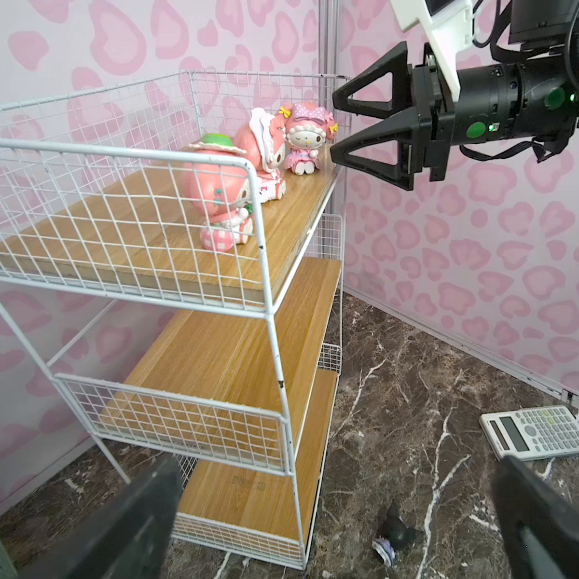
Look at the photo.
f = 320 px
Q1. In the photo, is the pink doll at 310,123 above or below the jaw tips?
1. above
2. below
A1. 1

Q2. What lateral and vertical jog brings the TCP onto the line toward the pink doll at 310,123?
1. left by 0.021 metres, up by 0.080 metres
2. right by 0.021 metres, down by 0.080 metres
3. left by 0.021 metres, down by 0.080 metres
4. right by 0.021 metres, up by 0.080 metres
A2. 1

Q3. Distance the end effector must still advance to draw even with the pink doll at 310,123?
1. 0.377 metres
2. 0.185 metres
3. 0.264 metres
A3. 3

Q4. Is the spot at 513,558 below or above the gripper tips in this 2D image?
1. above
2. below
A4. 2

